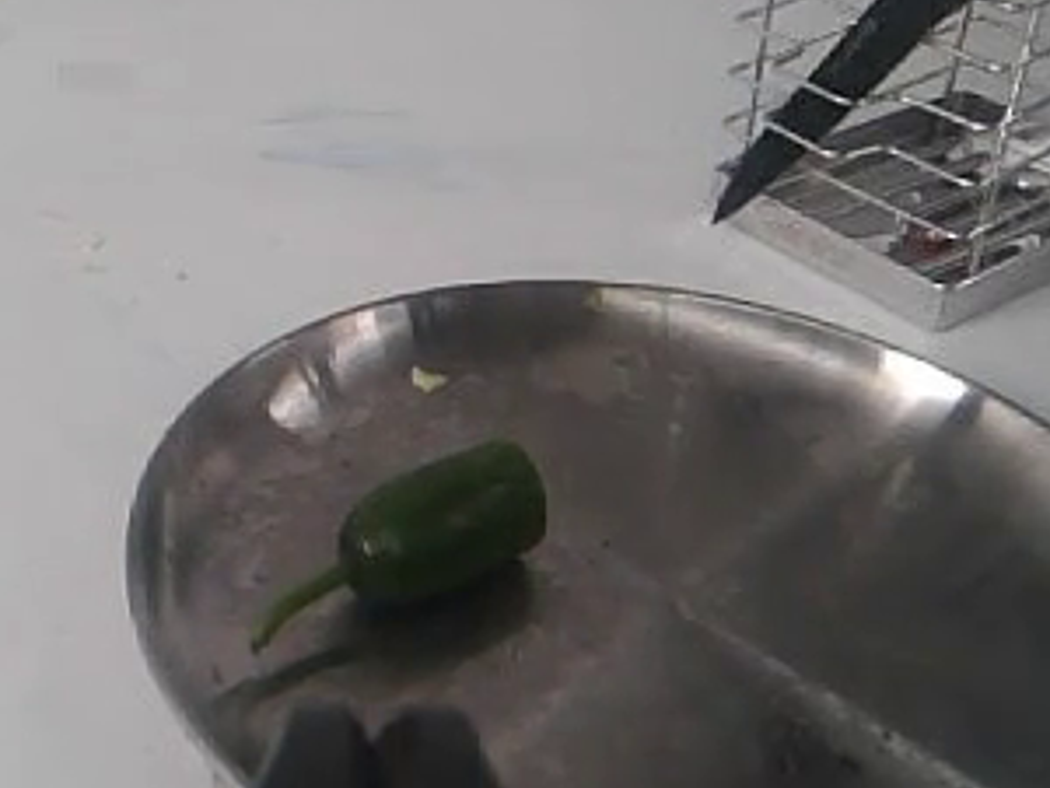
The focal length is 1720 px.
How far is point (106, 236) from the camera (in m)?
0.555
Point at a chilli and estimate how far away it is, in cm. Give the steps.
Position in the image: (446, 523)
Edge pixels: (373, 491), (411, 604)
Apparent span = √((411 - 373)² + (604 - 491)²) = 119 px
Physical span ≈ 2.7 cm
Distance from the camera = focal length · physical span / apparent span = 1720 · 2.7 / 119 = 39.0 cm
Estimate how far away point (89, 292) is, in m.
0.522
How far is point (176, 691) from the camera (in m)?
0.352
